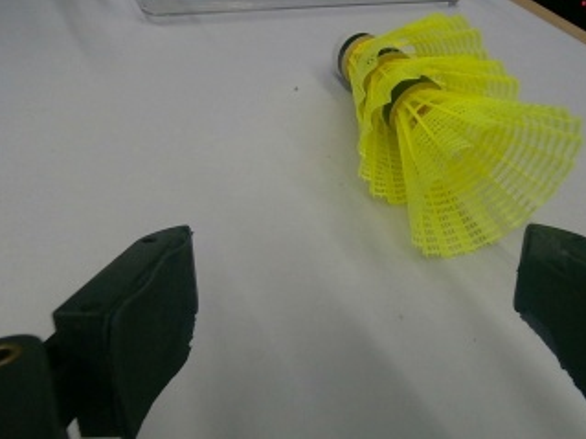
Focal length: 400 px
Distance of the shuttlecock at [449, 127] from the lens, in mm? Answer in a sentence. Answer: From the lens, the shuttlecock at [449, 127] is about 125 millimeters away.
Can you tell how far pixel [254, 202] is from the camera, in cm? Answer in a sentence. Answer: Pixel [254, 202] sits 15.7 centimeters from the camera.
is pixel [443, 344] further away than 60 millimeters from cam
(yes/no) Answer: Yes.
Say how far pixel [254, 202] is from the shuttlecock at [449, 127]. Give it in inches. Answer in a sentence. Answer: As the crow flies, pixel [254, 202] to the shuttlecock at [449, 127] is 3.0 inches.
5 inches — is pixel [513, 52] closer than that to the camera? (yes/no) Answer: No.
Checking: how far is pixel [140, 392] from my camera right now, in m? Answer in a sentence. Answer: Seen from the camera, pixel [140, 392] lies at a depth of 0.068 meters.
